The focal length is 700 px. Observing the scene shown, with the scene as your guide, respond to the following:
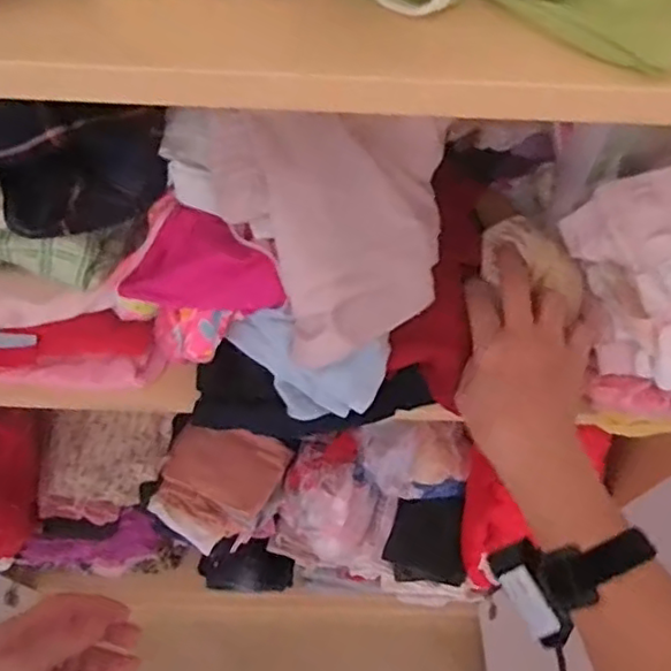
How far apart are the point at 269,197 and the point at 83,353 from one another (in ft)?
0.680

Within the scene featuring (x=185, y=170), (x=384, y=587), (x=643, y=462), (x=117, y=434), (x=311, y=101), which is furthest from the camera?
(x=384, y=587)

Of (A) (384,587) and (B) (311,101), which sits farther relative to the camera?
(A) (384,587)

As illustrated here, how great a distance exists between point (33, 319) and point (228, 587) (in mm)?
996

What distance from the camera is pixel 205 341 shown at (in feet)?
1.595

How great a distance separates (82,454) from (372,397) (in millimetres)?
803

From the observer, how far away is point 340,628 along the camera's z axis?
1.398 m

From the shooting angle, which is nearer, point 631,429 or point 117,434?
point 631,429

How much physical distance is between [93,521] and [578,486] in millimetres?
987

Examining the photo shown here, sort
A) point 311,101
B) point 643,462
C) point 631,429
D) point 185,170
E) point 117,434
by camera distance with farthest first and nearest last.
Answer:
1. point 117,434
2. point 643,462
3. point 631,429
4. point 185,170
5. point 311,101

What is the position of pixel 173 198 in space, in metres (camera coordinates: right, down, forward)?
(-0.112, -0.094, 0.495)

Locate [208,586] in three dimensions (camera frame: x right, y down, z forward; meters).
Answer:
(-0.252, 0.499, 1.374)

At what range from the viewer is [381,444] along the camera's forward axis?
122.2cm

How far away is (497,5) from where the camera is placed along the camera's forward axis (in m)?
0.277

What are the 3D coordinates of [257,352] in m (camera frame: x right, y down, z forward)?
(-0.056, 0.013, 0.507)

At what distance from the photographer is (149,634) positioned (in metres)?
1.381

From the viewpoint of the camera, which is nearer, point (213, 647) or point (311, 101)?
point (311, 101)

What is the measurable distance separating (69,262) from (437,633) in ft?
3.755

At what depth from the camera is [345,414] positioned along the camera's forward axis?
1.676ft

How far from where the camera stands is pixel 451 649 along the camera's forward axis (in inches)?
53.37

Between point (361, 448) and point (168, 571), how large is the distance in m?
0.478

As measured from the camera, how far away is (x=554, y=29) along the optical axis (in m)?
0.273

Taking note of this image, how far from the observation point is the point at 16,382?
537mm
